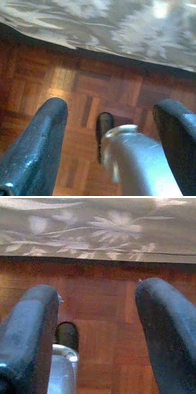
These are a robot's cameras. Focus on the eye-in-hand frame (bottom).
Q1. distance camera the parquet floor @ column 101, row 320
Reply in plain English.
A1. Around 67.2 centimetres.

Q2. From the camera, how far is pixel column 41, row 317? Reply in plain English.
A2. Approximately 6.8 centimetres.

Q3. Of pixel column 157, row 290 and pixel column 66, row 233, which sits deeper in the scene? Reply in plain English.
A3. Probably pixel column 66, row 233.

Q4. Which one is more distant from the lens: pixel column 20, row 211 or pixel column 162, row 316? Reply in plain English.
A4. I'd go with pixel column 20, row 211.

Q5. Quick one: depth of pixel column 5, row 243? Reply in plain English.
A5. Looks like 42.9 centimetres.

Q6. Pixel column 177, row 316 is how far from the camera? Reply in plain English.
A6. It's about 6.7 centimetres away.

